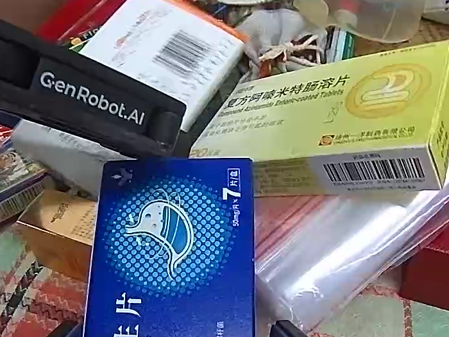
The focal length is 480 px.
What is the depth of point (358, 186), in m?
0.165
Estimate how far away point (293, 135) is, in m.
0.182
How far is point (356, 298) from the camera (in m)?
0.188
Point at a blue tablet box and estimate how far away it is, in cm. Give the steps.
Pixel: (170, 307)
Opposite edges: (85, 310), (254, 312)
Apparent size = sqrt((254 - 85)^2 + (312 - 310)^2) = 169 px
Real size ≈ 4.7 cm
Distance from the camera = focal length * real size / apparent size = 480 * 4.7 / 169 = 13.3 cm
